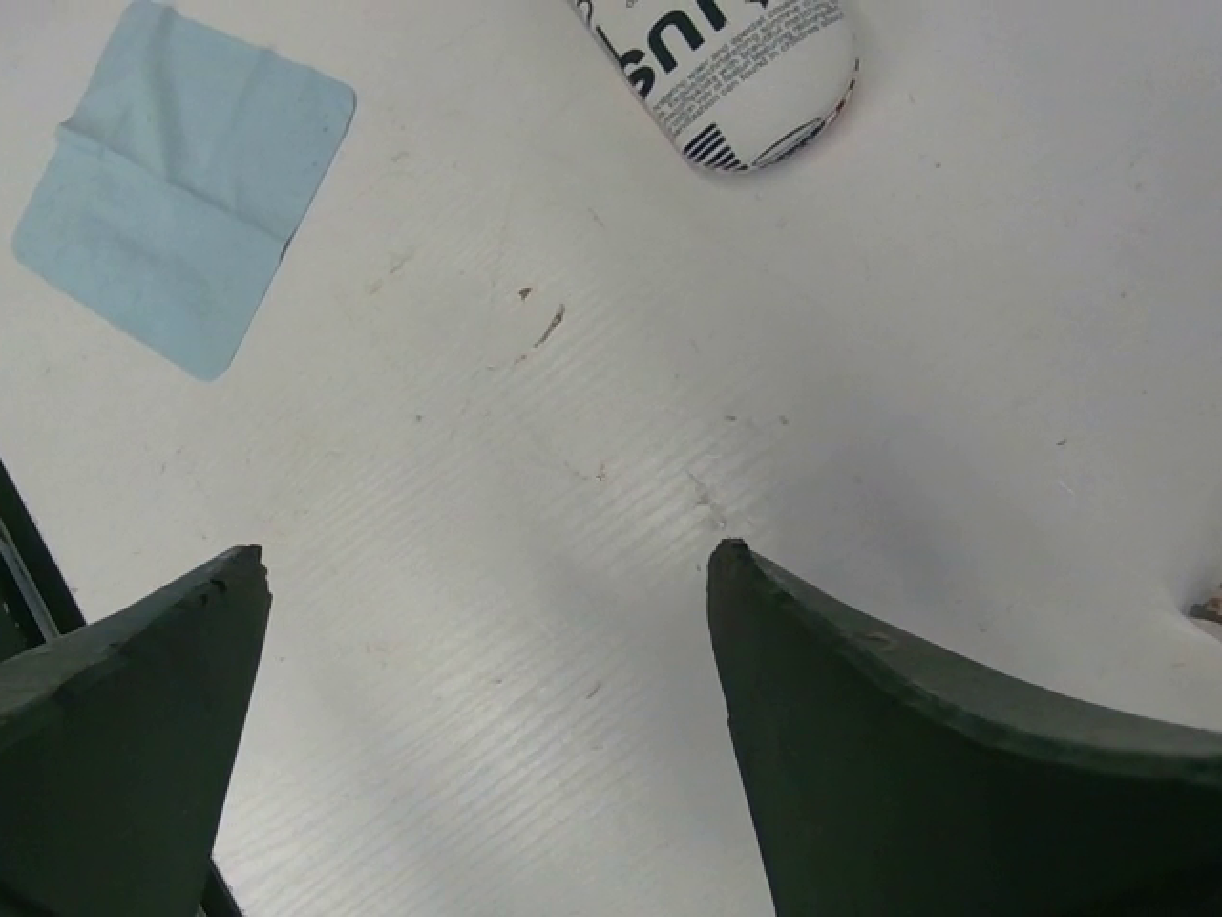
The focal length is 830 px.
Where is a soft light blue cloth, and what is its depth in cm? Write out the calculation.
Location: (201, 138)
Edge pixels: (108, 318), (245, 45)
Size in pixels = sqrt((245 - 108)**2 + (318 - 45)**2) = 305 px
Real size ~ 13.2 cm
Distance = focal length * real size / size in pixels = 830 * 13.2 / 305 = 35.9 cm
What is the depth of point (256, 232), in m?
0.341
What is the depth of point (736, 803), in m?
0.262
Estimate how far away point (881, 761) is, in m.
0.083
